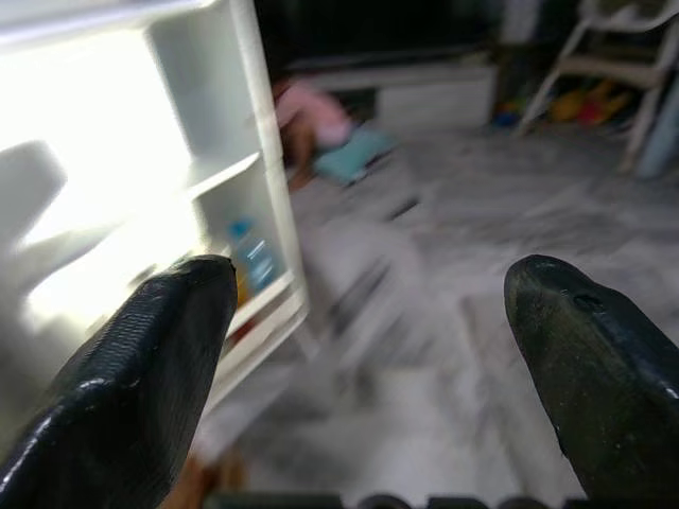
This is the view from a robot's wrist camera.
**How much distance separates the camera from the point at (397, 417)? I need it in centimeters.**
95.4 centimeters

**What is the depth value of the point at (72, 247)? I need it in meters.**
0.512 meters

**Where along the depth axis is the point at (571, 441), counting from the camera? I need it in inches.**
2.9 inches

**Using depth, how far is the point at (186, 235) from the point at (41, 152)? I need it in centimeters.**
23.6 centimeters

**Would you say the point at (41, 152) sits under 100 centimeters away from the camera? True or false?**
True

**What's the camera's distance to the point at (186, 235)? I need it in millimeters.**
683 millimeters

